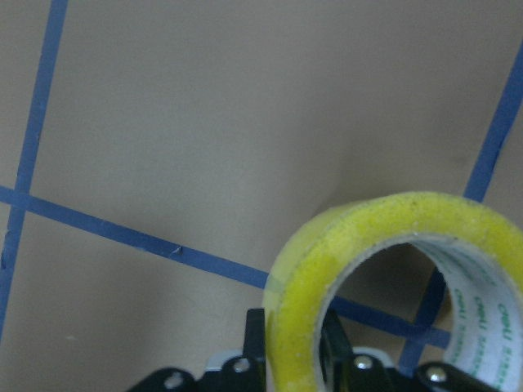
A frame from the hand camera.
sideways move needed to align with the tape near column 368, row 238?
That's 2.5cm right.
